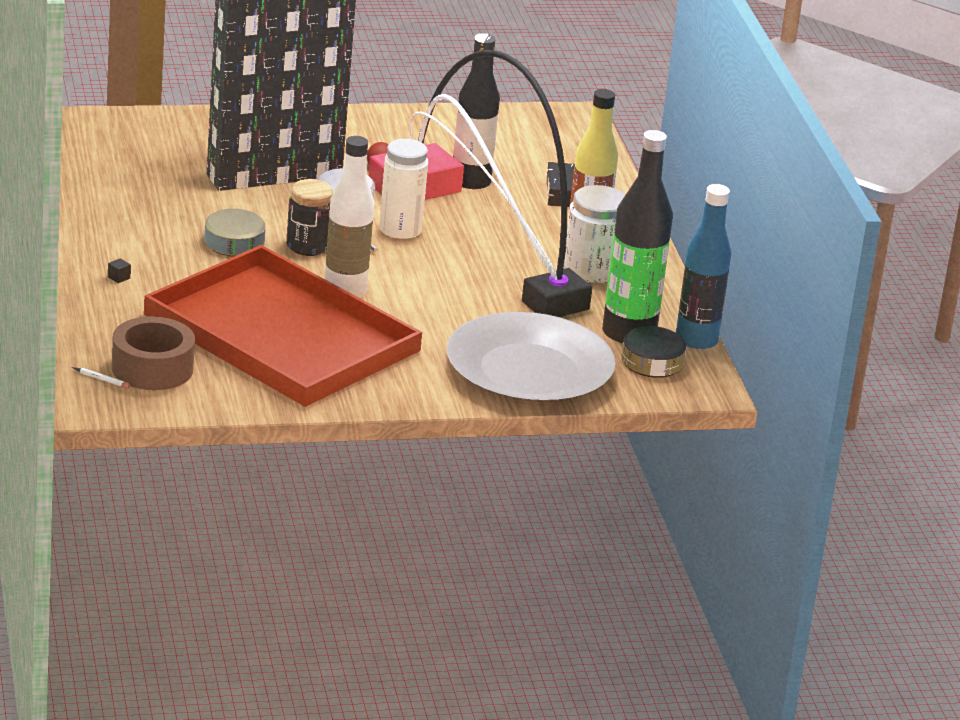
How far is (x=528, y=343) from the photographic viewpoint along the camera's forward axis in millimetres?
4370

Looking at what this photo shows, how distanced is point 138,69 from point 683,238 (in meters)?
0.96

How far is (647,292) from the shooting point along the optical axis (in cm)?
436.1

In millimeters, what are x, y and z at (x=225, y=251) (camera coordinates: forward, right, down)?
(4502, -355, -151)

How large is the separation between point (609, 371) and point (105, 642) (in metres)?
0.93

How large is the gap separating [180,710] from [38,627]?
1.423 ft

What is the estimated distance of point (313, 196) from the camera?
4.48 m

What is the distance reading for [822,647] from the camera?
4877 millimetres

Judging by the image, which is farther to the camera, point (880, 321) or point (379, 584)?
point (880, 321)

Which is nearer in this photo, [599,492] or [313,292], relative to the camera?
[313,292]

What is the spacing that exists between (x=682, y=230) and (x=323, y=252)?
2.311 ft

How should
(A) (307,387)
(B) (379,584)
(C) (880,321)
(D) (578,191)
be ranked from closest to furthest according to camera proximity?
(A) (307,387)
(D) (578,191)
(B) (379,584)
(C) (880,321)

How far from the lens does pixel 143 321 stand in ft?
13.92

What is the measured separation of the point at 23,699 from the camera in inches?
174.77

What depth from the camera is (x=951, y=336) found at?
5.73 m

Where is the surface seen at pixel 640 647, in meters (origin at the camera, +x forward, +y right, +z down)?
(4.835, 0.241, 0.431)

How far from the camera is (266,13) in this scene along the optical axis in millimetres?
4549

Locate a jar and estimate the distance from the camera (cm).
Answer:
(403, 189), 454.5 cm
